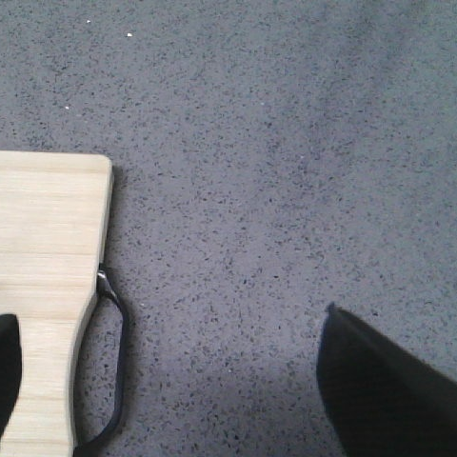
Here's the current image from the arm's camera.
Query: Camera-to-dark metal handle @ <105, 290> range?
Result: 0.269 m
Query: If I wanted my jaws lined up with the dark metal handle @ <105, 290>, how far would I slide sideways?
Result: left: 0.040 m
